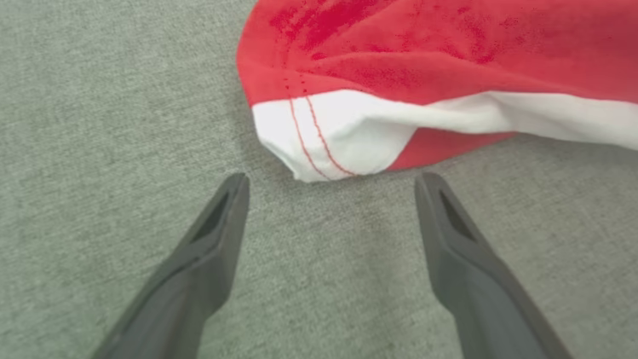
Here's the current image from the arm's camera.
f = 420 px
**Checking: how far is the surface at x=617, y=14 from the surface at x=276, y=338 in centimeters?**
approx 15.3 centimetres

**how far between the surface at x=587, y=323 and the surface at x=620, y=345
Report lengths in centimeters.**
~1.2 centimetres

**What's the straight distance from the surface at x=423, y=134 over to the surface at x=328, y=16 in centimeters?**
5.3 centimetres

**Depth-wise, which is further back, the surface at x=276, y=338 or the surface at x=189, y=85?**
It's the surface at x=189, y=85.

